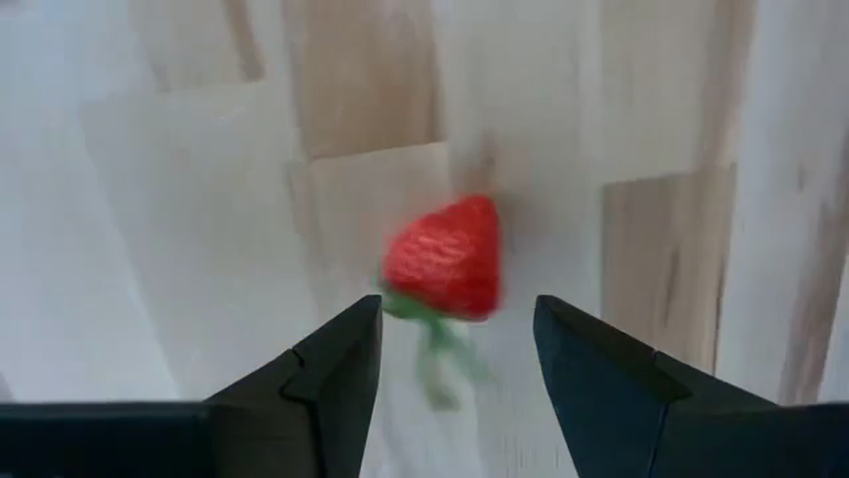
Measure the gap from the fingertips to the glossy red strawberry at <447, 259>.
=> Approximately 0.017 m.
